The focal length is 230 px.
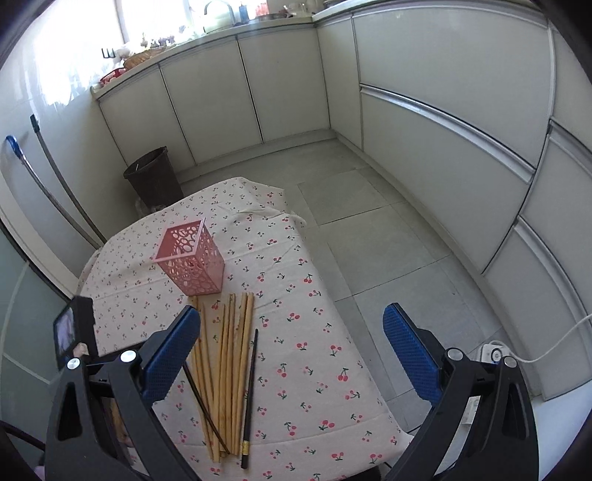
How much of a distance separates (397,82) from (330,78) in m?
0.542

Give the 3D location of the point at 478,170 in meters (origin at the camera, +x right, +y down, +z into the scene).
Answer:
(0.431, -0.171, 0.376)

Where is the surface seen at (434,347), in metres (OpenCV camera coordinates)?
(0.055, 0.040, 0.069)

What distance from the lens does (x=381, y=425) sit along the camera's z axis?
185 mm

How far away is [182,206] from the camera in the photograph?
1.798 ft

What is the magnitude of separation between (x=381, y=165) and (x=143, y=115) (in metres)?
1.198

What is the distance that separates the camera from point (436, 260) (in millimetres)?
614

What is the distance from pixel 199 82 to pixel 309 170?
73.5 centimetres

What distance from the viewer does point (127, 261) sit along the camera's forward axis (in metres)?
0.446

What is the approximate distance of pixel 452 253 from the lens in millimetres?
616

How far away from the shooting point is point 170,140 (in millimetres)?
1020

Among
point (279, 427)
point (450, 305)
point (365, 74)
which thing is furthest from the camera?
point (365, 74)

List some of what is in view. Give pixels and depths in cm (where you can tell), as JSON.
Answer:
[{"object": "power strip", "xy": [496, 352]}, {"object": "pink perforated holder", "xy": [191, 261], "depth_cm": 29.5}, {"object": "tiled floor", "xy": [389, 241], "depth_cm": 70.0}, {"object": "dark bin", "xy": [152, 178], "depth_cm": 87.3}]

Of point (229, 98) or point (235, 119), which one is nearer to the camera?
point (229, 98)

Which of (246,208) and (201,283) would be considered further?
(246,208)

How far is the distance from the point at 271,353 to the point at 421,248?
1.985 feet

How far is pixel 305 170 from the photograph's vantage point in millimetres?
1085

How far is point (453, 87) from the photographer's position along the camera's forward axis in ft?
1.082
